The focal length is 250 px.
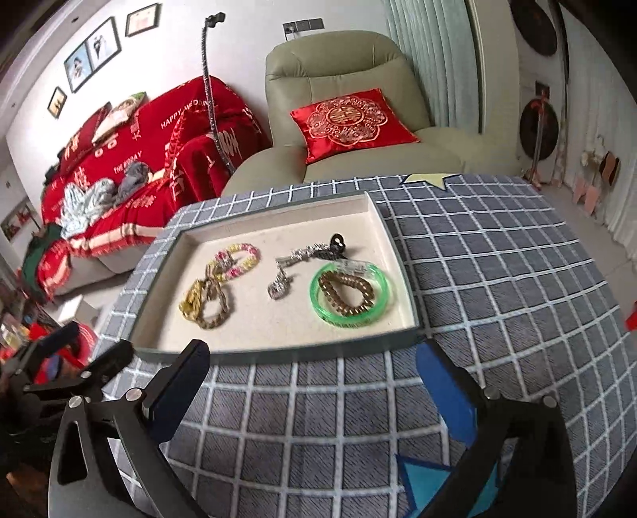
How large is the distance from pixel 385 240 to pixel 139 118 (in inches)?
70.29

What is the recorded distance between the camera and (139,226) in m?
0.92

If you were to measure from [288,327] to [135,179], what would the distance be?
1534mm

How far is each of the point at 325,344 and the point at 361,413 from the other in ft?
0.20

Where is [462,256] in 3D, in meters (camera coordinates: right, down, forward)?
(0.173, -0.019, 0.244)

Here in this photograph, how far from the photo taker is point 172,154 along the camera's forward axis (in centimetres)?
87.5

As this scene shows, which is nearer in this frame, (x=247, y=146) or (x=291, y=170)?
(x=291, y=170)

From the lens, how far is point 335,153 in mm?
764

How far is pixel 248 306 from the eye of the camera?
0.827 feet

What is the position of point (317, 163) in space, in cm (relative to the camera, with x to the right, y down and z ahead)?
(1.7, -35.6, 75.0)

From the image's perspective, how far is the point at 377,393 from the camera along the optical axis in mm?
168

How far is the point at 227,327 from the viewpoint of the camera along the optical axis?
23.8cm

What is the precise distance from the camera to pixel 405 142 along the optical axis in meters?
0.72

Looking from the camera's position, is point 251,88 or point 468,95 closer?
point 468,95

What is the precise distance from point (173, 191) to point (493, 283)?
1.00 meters

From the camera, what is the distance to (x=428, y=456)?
4.83 inches

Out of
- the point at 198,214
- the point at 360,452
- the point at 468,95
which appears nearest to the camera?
the point at 360,452

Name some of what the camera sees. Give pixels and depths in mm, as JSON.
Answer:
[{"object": "green armchair", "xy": [358, 119], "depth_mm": 765}]
